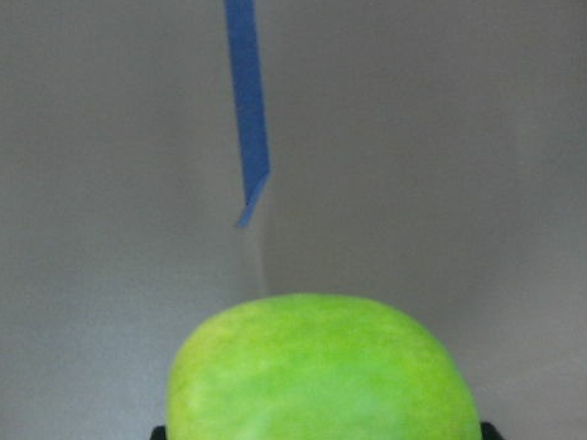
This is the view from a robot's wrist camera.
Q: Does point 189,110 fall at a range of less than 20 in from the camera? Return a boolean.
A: True
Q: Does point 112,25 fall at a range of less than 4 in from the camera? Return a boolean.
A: False
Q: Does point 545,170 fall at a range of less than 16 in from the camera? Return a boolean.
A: True
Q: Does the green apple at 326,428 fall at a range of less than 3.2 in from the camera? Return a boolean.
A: False
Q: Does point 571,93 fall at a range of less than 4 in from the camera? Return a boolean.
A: False
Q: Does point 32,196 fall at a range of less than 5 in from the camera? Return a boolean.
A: False
